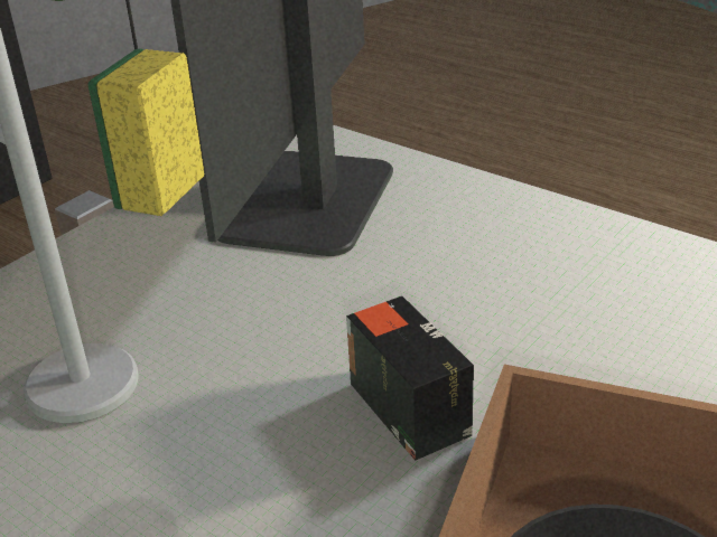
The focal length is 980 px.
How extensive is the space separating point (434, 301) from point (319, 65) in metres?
0.293

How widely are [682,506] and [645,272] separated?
0.329 m

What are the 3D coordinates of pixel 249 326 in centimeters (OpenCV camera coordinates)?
(-11.0, 5.8, 98.7)

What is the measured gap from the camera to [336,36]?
3.964 feet

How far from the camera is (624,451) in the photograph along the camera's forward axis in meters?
0.797

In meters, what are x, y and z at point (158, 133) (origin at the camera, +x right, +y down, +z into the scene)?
(-0.134, -0.090, 0.656)

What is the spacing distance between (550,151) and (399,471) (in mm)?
2159

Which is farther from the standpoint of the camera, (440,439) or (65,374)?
(65,374)

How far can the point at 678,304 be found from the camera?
0.983 meters

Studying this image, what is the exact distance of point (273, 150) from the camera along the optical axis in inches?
41.18

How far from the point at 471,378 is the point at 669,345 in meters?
0.241

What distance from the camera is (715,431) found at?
0.754m

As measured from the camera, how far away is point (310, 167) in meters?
1.125

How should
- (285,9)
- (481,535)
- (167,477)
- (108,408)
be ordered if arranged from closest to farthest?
(481,535) < (167,477) < (108,408) < (285,9)

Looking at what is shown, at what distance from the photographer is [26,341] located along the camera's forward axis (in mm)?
982

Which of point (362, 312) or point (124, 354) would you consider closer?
point (362, 312)

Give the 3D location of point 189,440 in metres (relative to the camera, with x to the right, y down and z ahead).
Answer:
(-0.147, 0.150, 0.853)

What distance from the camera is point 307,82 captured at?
1.065 meters

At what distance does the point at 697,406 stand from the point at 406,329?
0.242 m

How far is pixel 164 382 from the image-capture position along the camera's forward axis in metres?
0.920

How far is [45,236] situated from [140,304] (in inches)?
8.71

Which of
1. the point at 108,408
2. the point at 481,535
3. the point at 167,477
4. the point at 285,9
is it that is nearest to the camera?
the point at 481,535
